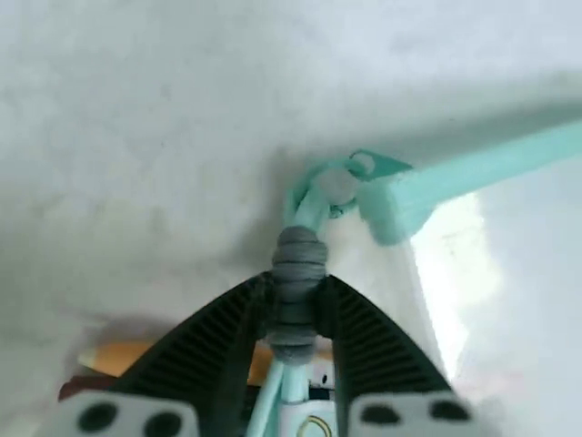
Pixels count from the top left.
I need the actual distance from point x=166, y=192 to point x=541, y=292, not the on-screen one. I'd say 160 millimetres.
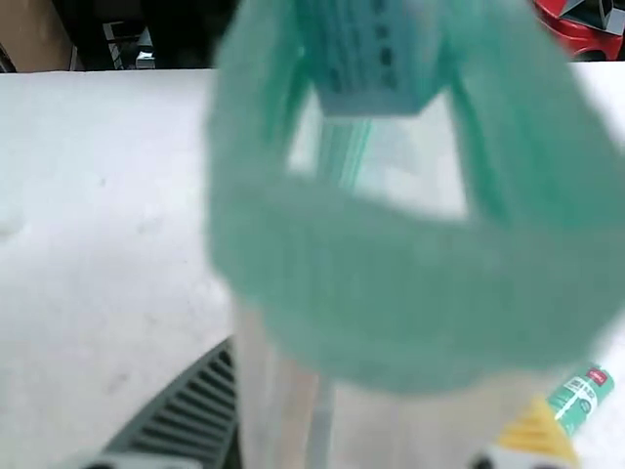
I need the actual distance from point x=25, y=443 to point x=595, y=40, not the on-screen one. I'd say 1616 millimetres.
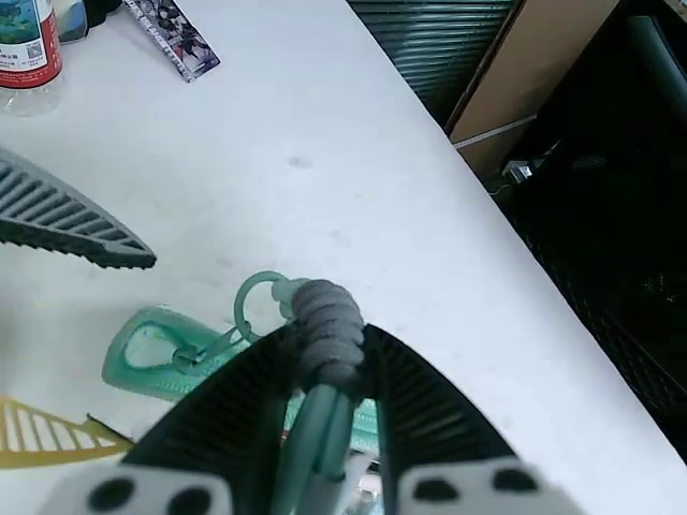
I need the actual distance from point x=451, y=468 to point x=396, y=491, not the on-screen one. I'd say 10 millimetres.
